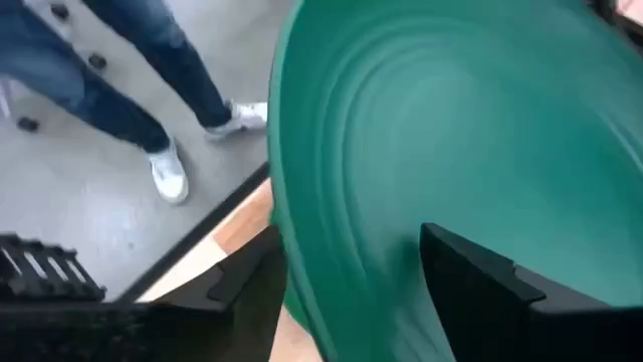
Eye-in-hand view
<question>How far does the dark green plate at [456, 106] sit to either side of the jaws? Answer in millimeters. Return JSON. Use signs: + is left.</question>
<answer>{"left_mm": -47}</answer>
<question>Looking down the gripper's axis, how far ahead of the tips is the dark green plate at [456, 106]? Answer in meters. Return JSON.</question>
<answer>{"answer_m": 0.049}</answer>
